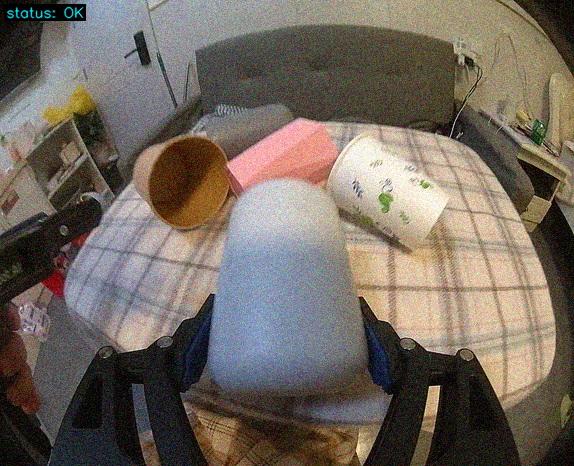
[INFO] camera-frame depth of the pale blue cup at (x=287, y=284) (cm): 8.3
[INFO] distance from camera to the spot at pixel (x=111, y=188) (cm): 143.1
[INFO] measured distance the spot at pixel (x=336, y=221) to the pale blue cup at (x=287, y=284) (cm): 4.9
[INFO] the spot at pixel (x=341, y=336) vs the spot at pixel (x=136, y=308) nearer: spot at pixel (x=341, y=336)
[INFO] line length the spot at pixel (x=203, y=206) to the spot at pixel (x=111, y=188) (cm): 191.6
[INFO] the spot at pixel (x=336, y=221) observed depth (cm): 11.5
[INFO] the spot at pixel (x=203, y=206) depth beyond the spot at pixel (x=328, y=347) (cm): 15.1
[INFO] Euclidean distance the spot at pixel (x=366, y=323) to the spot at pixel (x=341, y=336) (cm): 2.1
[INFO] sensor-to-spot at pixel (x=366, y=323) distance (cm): 8.9
